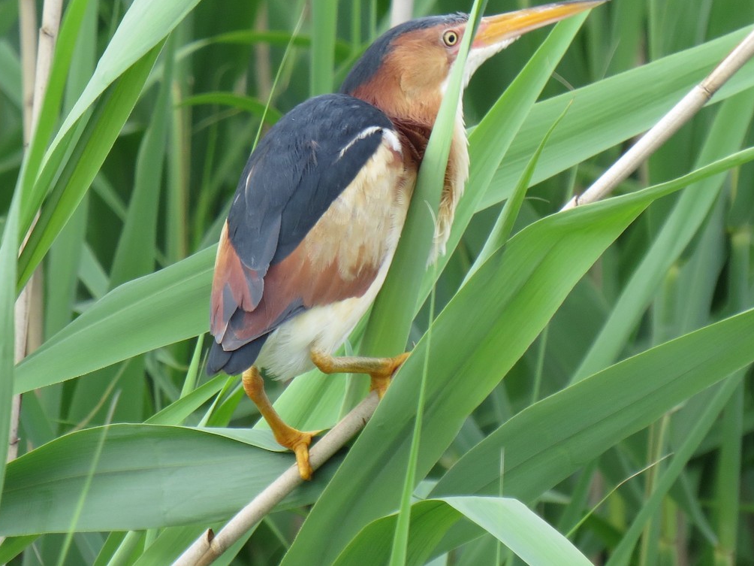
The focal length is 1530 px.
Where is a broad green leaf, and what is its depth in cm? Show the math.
Position in the image: (459, 366)
Endpoints: (286, 564), (616, 201)
Size in pixels = √((616 − 286)² + (564 − 201)²) = 491 px
Real size ≈ 16.1 cm
Depth = focal length × real size / size in pixels = 1530 × 16.1 / 491 = 50.2 cm
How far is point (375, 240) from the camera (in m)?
0.578
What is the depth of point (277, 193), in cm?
57.1
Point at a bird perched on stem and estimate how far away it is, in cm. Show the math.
Position in the image: (341, 208)
Endpoints: (243, 385), (459, 13)
Size in pixels = √((459 − 243)² + (385 − 13)²) = 430 px
Real size ≈ 16.2 cm
Depth = focal length × real size / size in pixels = 1530 × 16.2 / 430 = 57.6 cm
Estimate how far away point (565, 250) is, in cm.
49.9
